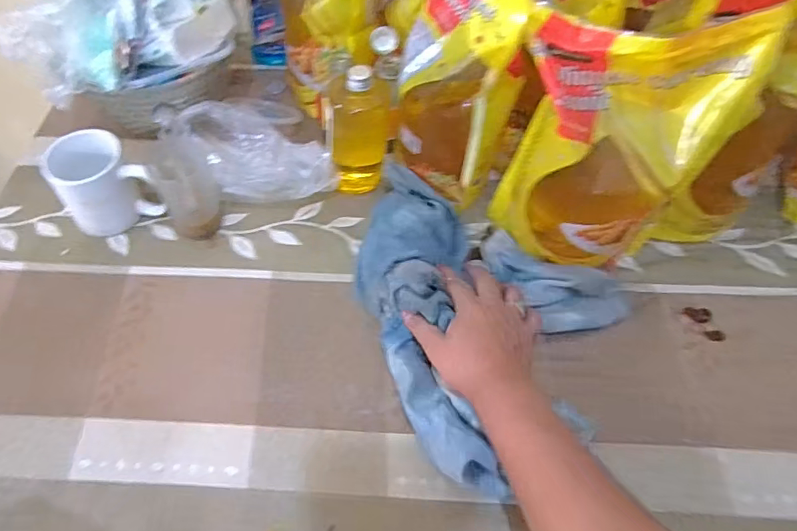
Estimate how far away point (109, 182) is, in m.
0.545
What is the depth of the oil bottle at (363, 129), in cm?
59.6
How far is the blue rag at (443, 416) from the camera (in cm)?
51.3
